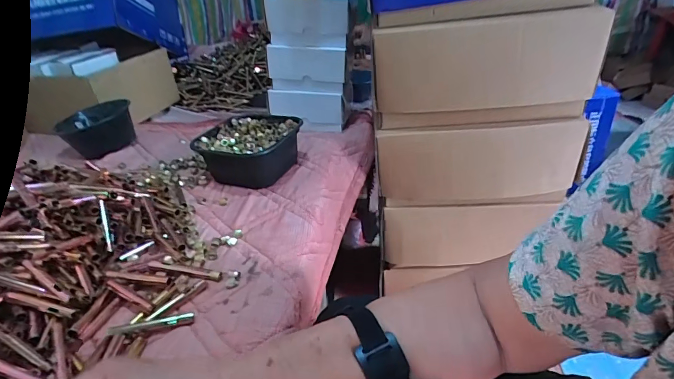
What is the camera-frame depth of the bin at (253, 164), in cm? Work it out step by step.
Edge pixels: (189, 146), (297, 146)
True size parallel to the image plane: about 20.3 cm
Size in the image = 297 - 189 = 108 px
Focal length: about 390 px
Distance = focal length * true size / size in the image = 390 * 20.3 / 108 = 73.3 cm
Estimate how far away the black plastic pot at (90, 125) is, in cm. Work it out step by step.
Edge pixels: (56, 134), (130, 101)
True size parallel to the image plane: about 18.3 cm
Size in the image = sqrt((130 - 56)^2 + (134 - 101)^2) = 81 px
Distance = focal length * true size / size in the image = 390 * 18.3 / 81 = 88.1 cm
